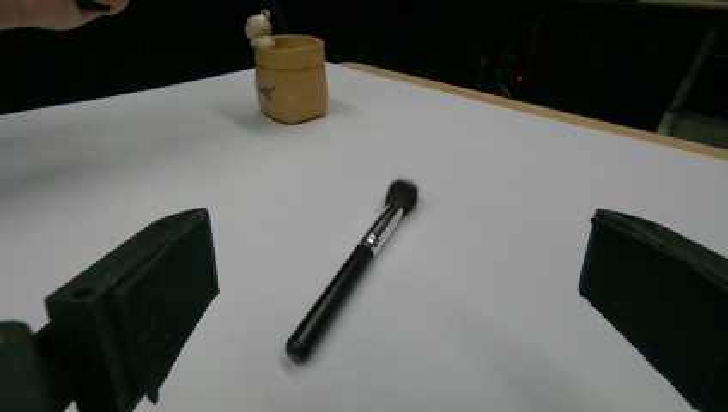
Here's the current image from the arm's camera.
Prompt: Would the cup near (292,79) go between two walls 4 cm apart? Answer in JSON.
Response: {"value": false}

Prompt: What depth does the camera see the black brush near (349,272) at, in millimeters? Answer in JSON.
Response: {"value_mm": 194}

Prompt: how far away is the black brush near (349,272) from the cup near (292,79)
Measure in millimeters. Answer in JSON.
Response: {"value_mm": 251}

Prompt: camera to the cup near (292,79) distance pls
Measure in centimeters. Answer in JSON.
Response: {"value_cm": 37.6}

